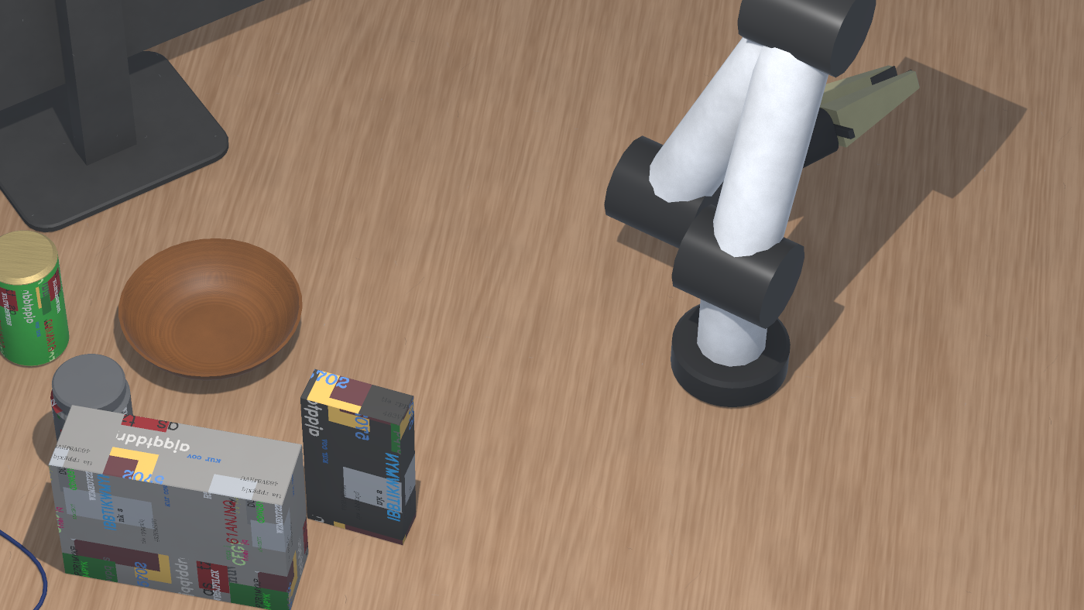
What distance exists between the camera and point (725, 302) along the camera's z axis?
9.557 ft

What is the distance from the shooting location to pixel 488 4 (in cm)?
335.2

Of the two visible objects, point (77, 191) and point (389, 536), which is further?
point (77, 191)

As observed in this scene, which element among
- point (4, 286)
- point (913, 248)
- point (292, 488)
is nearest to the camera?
point (292, 488)

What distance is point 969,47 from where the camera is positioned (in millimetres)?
3323

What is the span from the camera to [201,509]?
2757 mm

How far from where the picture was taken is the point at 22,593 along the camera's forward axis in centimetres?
285.5

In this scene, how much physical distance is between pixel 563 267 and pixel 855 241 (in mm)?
284

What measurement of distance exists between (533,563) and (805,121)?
456 millimetres

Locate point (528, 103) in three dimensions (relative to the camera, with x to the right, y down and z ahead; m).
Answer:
(-0.014, -0.201, 3.260)

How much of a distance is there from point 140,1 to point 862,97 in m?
0.691

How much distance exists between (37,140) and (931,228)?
2.868 ft

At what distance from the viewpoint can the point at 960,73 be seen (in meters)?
3.298

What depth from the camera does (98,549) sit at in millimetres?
2831

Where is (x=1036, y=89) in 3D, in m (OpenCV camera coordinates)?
(0.496, -0.216, 3.285)

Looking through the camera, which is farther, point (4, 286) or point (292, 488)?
point (4, 286)

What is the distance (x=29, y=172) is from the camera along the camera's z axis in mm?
3172

